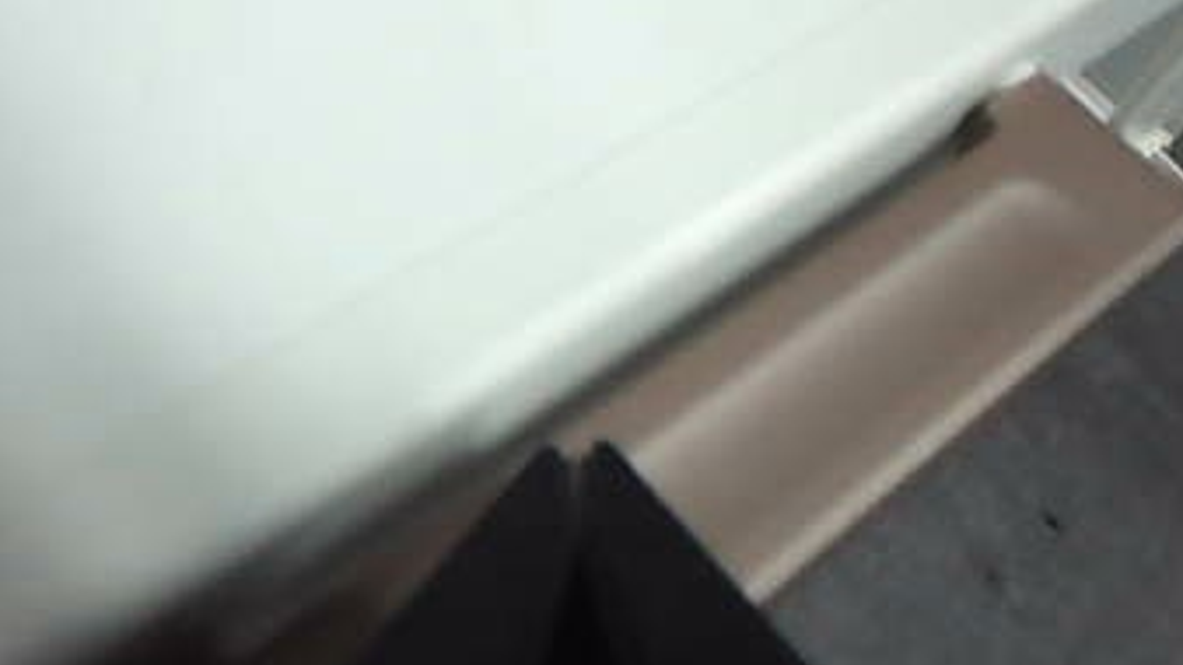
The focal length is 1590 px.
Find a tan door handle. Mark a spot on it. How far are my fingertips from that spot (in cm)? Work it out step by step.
Where the fingertips would meet: at (592, 488), depth ~ 12.3 cm
Tan door handle: at (943, 320), depth ~ 17.0 cm
Forward = object depth - fingertip depth = 17.0 - 12.3 = 4.7 cm
Right of the fingertips ~ 3.8 cm
Down from the fingertips ~ -0.7 cm
Total distance = sqrt(forward**2 + right**2 + down**2) = sqrt(4.7**2 + 3.8**2 + (-0.7)**2) = 6.1 cm
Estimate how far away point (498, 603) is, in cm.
9.5
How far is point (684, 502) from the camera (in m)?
0.150
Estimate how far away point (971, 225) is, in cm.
17.9
